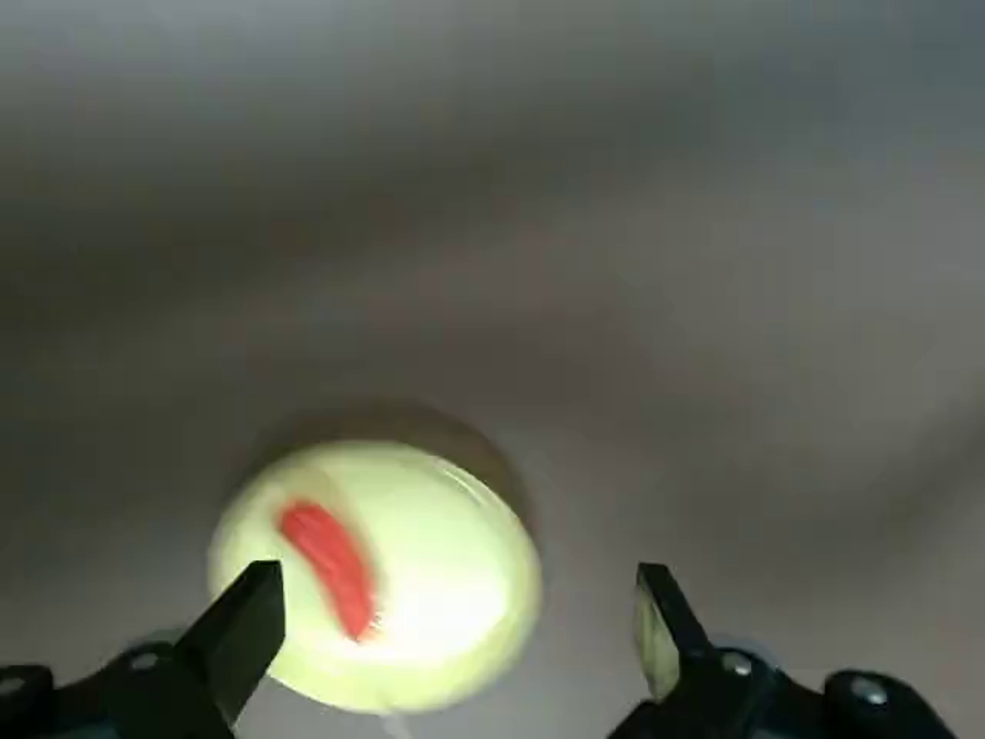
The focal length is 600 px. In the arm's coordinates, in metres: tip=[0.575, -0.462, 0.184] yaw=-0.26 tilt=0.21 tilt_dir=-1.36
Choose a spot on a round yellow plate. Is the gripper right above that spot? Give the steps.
Round yellow plate: at (460, 555)
Spot straight below the gripper: (453, 366)
Gap right in the picture ≈ 0.000 m
Gap up in the picture ≈ -0.121 m
Picture right, in the arm's axes = (cos(yaw), sin(yaw)) = (cos(-0.26), sin(-0.26)) = (0.966, -0.257)
Picture up, in the arm's axes = (-sin(yaw), cos(yaw)) = (0.257, 0.966)
Move = gap right · picture right + gap up · picture up = 0.000 · (0.966, -0.257) + (-0.121) · (0.257, 0.966) = (-0.031, -0.117) m
Target = tip + move = (0.575, -0.462) + (-0.031, -0.117) = (0.544, -0.579) m
Distance to move = √((-0.031)² + (-0.117)²) = 0.121 m
Lined up (within 0.02 m)? 0.121 ≥ 0.02, so no
